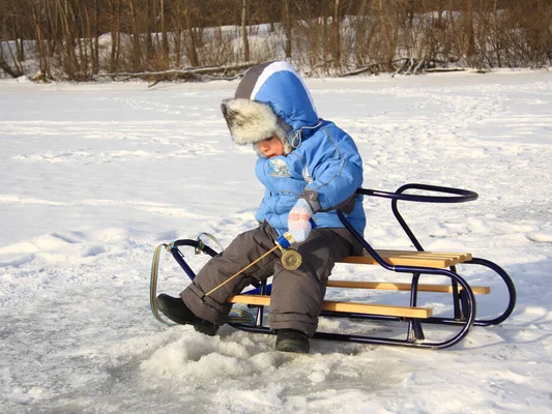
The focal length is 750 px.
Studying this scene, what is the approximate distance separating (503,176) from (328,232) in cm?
478

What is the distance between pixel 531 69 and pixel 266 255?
74.5ft

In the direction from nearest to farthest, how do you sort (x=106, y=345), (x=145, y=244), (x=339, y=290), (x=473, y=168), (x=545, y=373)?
(x=545, y=373) → (x=106, y=345) → (x=339, y=290) → (x=145, y=244) → (x=473, y=168)

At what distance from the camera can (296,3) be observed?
1264 inches

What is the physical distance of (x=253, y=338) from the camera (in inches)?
135

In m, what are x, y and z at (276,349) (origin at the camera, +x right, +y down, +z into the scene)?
(0.00, 0.58, 3.08)

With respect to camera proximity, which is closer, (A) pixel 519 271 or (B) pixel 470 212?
(A) pixel 519 271

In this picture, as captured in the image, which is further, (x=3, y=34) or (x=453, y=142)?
(x=3, y=34)

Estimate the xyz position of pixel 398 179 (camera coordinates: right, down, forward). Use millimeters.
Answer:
(1245, -280, 7673)

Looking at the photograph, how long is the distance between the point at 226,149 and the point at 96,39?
23934mm

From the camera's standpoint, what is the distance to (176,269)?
15.3 feet

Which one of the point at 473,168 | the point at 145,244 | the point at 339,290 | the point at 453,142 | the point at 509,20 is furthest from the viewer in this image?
the point at 509,20

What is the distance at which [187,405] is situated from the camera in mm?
2678

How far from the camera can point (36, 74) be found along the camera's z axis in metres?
32.6

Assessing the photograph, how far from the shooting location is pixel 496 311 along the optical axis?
148 inches

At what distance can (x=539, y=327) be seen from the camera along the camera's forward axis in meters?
3.44

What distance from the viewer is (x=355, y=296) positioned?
4151mm

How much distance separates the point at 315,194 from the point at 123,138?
872 centimetres

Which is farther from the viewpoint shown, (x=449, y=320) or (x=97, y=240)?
(x=97, y=240)

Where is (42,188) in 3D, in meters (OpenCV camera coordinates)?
(-2.29, -0.18, 7.44)

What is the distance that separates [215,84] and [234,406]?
76.9 feet

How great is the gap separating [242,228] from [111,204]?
156 centimetres

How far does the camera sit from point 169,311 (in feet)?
10.9
